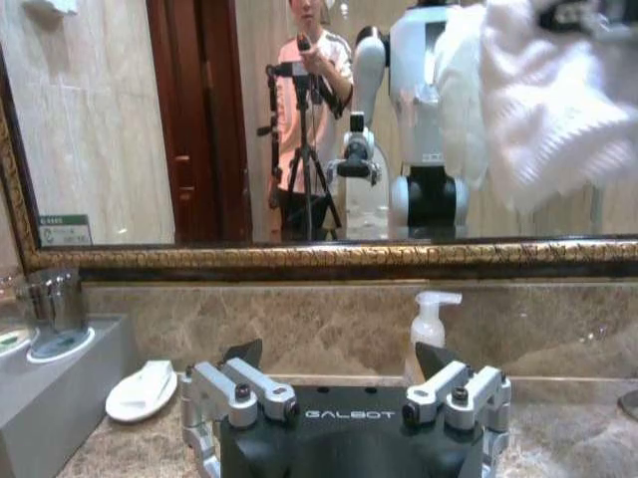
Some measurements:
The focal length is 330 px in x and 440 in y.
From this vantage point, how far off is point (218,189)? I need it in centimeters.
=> Approx. 179.8 cm.
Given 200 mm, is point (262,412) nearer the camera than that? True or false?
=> True.
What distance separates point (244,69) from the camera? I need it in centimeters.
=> Approx. 174.7 cm.
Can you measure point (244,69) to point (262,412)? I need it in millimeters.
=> Approx. 1838 mm.
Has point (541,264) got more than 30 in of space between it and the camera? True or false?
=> False.
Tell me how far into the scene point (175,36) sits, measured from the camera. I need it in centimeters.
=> Approx. 164.5 cm.
